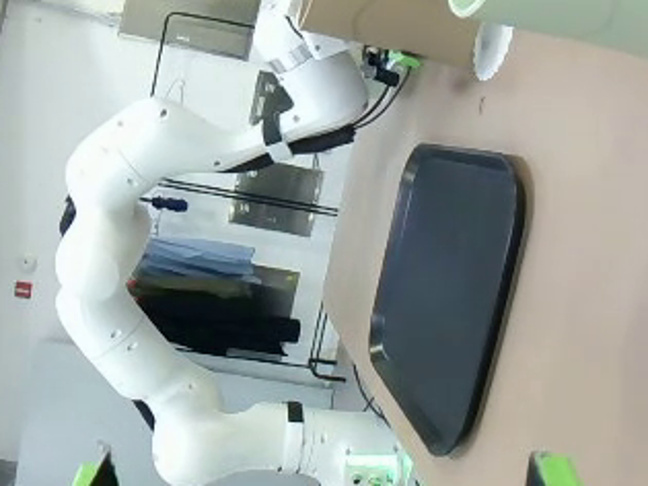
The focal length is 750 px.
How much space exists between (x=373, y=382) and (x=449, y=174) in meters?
0.28

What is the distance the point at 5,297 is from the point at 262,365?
5.442 ft

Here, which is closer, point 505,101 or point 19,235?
point 505,101

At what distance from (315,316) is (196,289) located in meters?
0.74

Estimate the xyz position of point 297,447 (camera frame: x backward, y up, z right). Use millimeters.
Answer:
(-1112, -313, -40)

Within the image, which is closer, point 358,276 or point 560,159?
point 560,159

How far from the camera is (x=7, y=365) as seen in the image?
14.370 ft

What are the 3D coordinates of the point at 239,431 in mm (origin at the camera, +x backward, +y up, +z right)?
(-1089, -282, -126)

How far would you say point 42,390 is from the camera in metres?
4.36

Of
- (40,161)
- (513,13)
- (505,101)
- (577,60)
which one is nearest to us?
(513,13)

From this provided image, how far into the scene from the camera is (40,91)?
422.6cm

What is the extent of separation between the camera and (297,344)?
442.5cm

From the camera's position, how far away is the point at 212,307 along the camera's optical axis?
4.28m

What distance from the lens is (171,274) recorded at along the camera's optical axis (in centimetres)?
427.3

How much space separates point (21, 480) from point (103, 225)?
4135 mm

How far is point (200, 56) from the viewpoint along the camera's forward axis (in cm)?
433.7

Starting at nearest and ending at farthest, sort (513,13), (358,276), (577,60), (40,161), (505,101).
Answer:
1. (513,13)
2. (577,60)
3. (505,101)
4. (358,276)
5. (40,161)

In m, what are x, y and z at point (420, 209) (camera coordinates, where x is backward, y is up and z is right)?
(-0.819, 0.038, 0.107)

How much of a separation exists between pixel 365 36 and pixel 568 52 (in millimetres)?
213

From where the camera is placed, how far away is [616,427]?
0.40 meters

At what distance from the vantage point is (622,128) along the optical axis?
0.45 m

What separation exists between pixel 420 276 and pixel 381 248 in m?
0.20

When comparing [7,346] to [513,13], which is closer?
[513,13]
